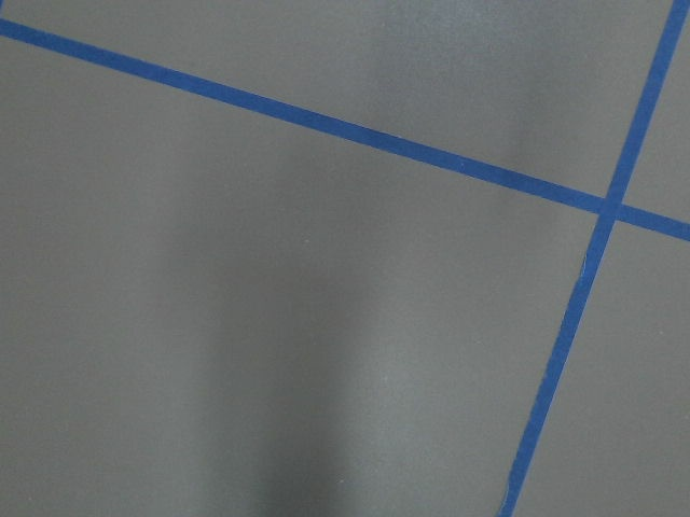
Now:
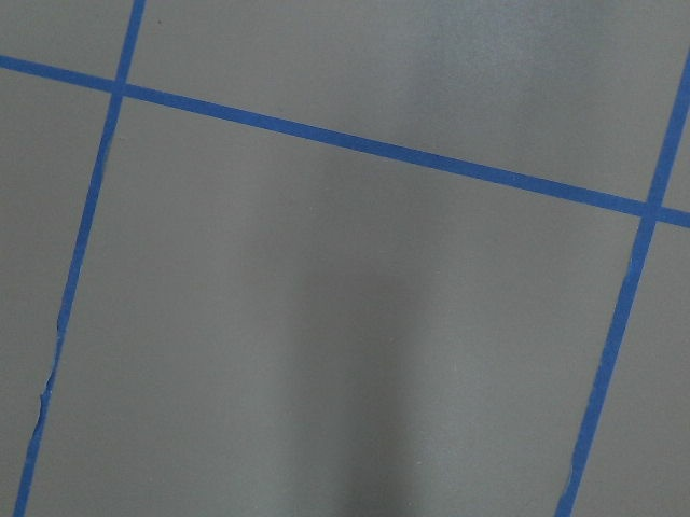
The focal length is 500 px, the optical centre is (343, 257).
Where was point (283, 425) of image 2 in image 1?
[187, 439]
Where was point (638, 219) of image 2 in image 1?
[596, 216]
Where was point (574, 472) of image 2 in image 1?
[509, 491]
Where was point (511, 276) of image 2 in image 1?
[453, 275]
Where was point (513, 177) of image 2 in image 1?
[462, 161]
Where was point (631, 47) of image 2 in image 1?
[601, 18]
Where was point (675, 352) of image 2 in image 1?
[624, 365]
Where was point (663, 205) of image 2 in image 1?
[623, 202]
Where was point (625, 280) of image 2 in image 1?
[577, 284]
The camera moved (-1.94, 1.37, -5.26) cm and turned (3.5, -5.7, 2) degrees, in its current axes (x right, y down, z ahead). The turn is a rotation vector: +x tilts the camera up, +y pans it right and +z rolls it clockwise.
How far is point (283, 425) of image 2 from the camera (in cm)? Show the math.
In image 1: (187, 439)
Lens distortion: small
With the camera's turn undone = (187, 439) rotated by (-3.5, 5.7, -2) degrees = (244, 474)
Parallax in y = 474 - 425 = 49 px
Pixels from centre = 474 - 257 = 217 px
Depth = (focal length * move down - pixels from centre * move ahead) / parallax = (500 * 1.37 - 217 * (-5.26)) / 49 = (685 - (-1141.42)) / 49 = 1826.42 / 49 = 37.3 cm
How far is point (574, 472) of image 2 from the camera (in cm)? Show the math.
In image 1: (509, 491)
Lens distortion: small
With the camera's turn undone = (509, 491) rotated by (-3.5, 5.7, -2) degrees = (582, 533)
Parallax in y = 533 - 472 = 61 px
Pixels from centre = 533 - 257 = 276 px
Depth = (focal length * move down - pixels from centre * move ahead) / parallax = (500 * 1.37 - 276 * (-5.26)) / 61 = (685 - (-1451.76)) / 61 = 2136.76 / 61 = 35.0 cm
